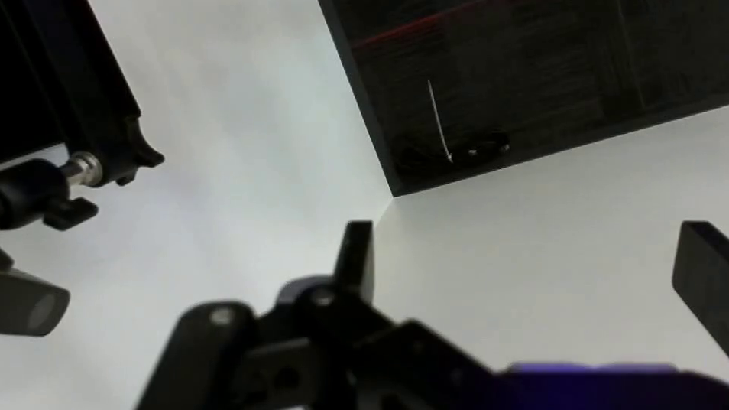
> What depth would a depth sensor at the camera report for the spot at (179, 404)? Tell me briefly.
I'd estimate 3.5 in.
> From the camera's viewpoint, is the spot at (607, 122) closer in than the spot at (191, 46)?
No
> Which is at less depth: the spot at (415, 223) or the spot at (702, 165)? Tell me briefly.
Going with the spot at (702, 165).
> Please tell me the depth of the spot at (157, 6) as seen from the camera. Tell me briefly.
The spot at (157, 6) sits about 28.6 in away.
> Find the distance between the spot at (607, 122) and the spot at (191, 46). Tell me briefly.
Roughly 38.7 in in a straight line.
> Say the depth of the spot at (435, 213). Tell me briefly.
Close to 48.1 in.
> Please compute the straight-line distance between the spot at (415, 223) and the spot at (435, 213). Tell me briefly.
About 2.0 in.
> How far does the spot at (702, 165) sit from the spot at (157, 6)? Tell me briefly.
Around 36.8 in.
